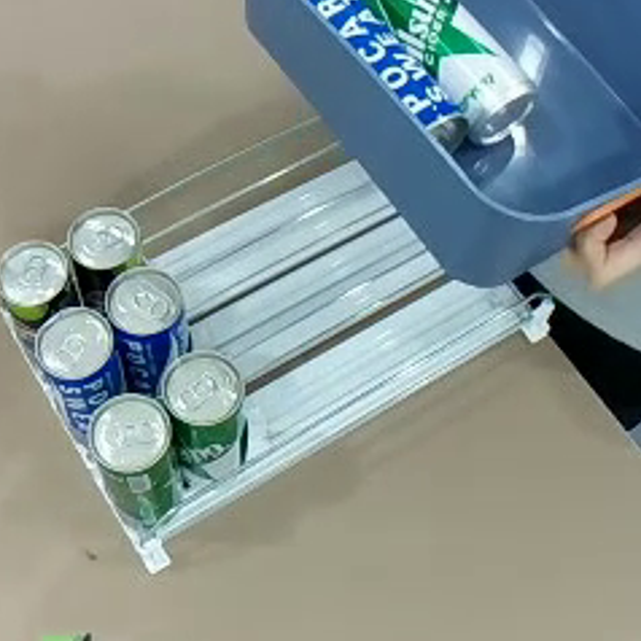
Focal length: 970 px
- Is the 0.1 metres finger gap too small to fit the green can at pixel (133, 451)?
a) No
b) Yes
- a
- For the blue-and-white can at pixel (144, 302), the stationary target, which direction must the rack at pixel (305, 278) be moved horizontally in the image?
a) right
b) left
- b
- When the green can at pixel (133, 451) is moved to the rack at pixel (305, 278), does it go right or left in the photo?
a) right
b) left
- a
- On screen, is the rack at pixel (305, 278) positioned down or up compared with the green can at pixel (133, 451)?
a) up
b) down
- a
